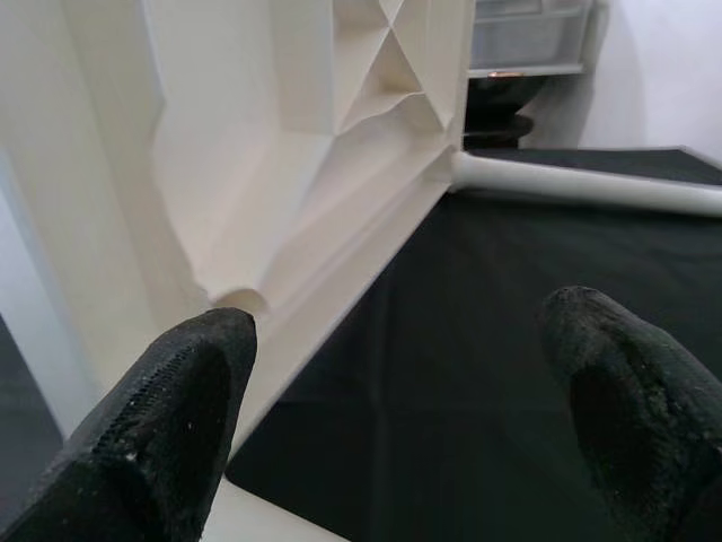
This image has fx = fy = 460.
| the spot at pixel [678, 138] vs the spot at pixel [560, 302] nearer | spot at pixel [560, 302] |
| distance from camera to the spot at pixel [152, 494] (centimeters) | 6.3 |
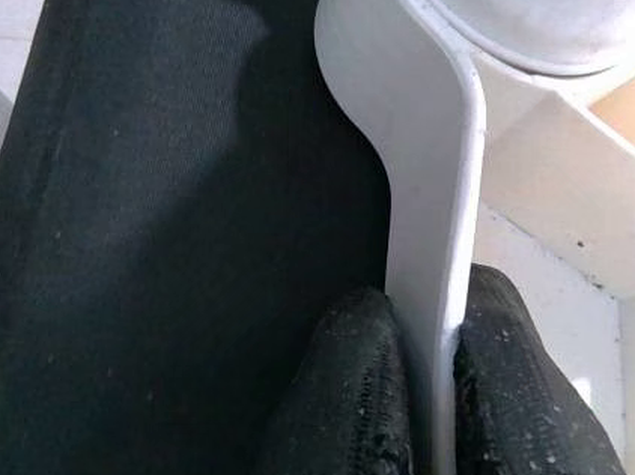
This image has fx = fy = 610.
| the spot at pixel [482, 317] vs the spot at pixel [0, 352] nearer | spot at pixel [482, 317] |
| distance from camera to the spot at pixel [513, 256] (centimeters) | 15.6 |
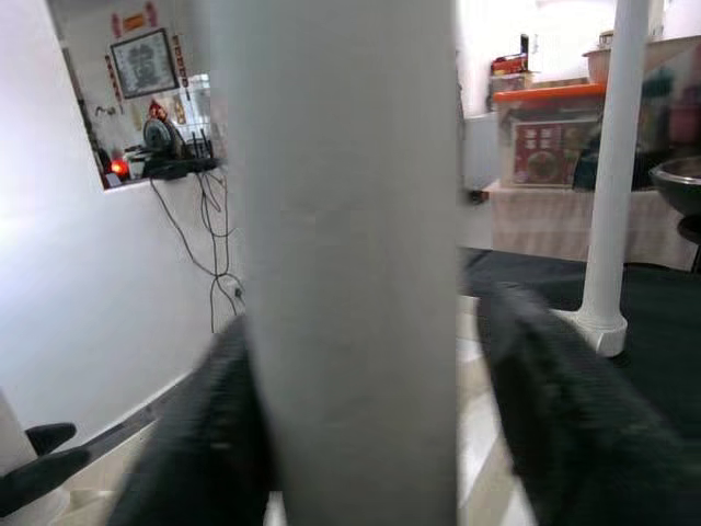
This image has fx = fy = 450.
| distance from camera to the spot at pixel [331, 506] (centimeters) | 6.8 |
